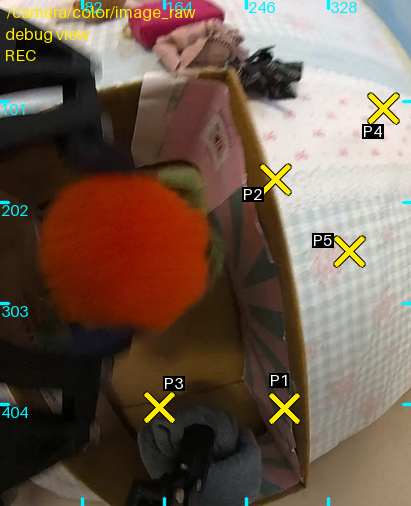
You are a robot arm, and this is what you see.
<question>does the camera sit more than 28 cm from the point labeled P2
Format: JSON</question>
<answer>{"answer": false}</answer>
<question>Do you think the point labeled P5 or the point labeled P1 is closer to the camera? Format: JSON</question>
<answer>{"answer": "point labeled P1"}</answer>
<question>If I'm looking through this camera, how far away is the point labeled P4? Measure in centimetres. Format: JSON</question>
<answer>{"answer_cm": 20.8}</answer>
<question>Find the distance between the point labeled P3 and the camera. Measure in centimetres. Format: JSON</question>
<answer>{"answer_cm": 18.2}</answer>
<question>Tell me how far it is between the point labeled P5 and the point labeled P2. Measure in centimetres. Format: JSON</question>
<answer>{"answer_cm": 10.5}</answer>
